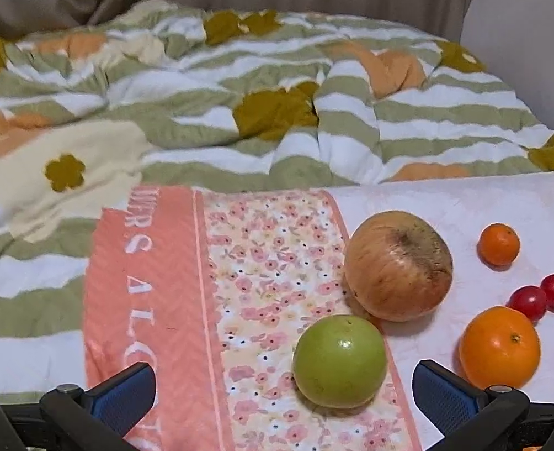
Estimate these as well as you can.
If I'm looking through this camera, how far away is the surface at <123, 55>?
Looks like 831 mm.
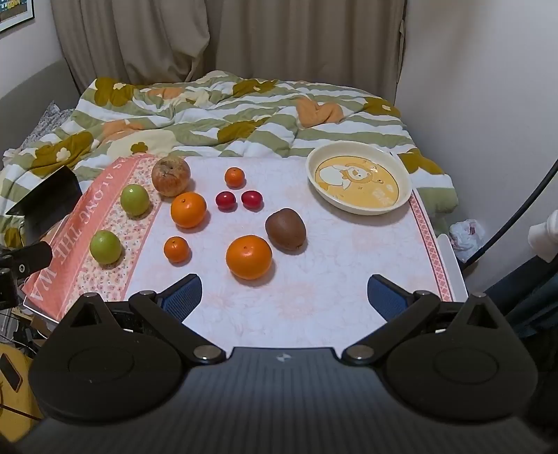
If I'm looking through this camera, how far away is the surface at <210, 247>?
Looks like 376 mm.
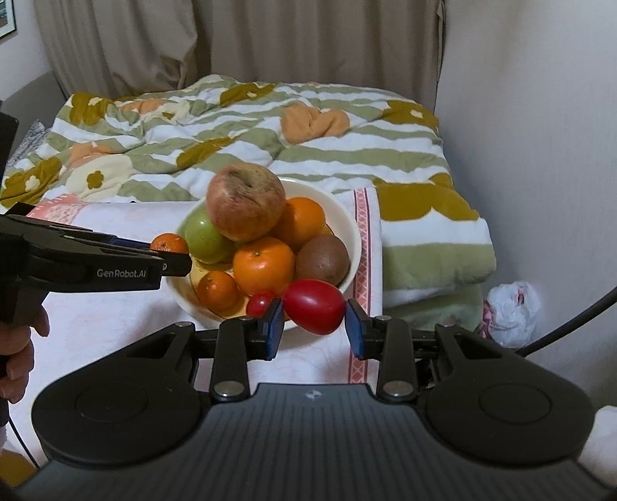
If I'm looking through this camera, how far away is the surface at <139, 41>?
Looks like 971 mm.
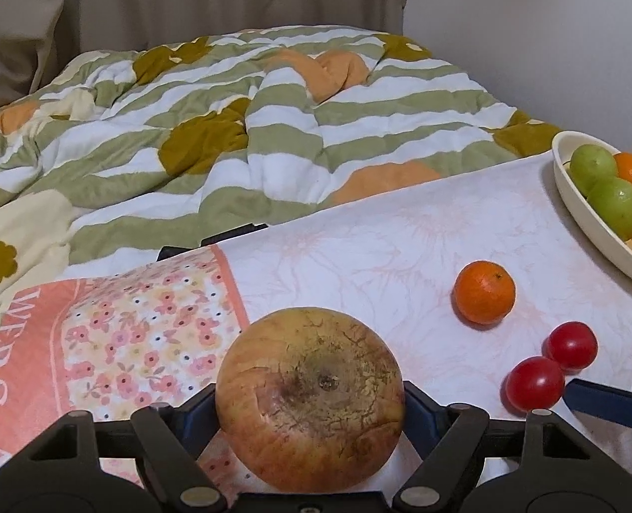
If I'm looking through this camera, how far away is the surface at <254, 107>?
Looks like 604 mm.
